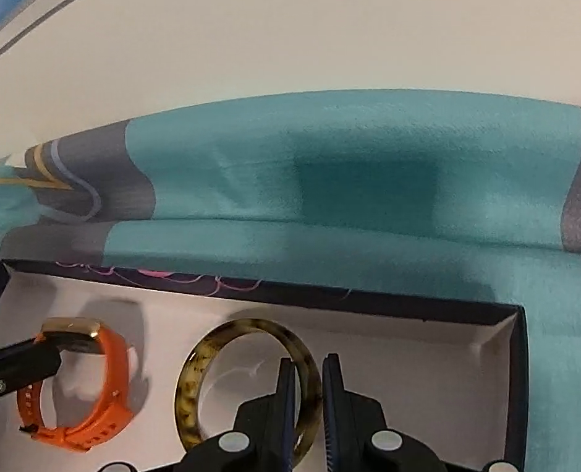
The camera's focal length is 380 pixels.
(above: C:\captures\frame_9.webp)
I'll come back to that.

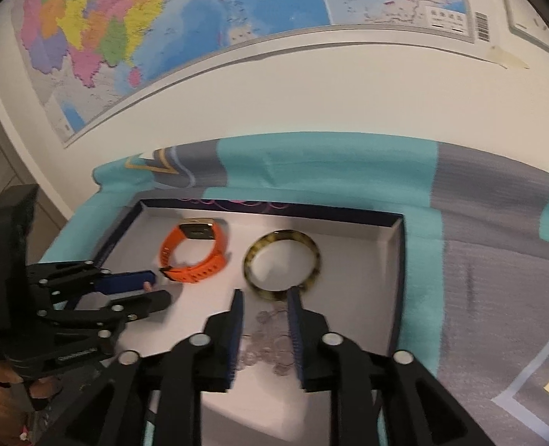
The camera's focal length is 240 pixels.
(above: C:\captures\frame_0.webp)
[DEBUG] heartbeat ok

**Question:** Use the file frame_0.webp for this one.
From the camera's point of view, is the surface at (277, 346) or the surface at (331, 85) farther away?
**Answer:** the surface at (331, 85)

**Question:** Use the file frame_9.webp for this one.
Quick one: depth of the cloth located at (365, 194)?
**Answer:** 0.194 metres

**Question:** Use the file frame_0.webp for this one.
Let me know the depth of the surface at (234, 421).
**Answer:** 0.107 metres

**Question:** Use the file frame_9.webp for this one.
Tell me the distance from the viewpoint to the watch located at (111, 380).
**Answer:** 0.135 metres

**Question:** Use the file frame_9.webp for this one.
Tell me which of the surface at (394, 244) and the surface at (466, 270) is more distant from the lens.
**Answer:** the surface at (394, 244)

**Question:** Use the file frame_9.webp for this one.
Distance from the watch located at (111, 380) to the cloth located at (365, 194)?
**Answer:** 0.150 metres

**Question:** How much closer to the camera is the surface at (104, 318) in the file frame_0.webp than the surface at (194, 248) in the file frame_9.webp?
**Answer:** 0.079 metres

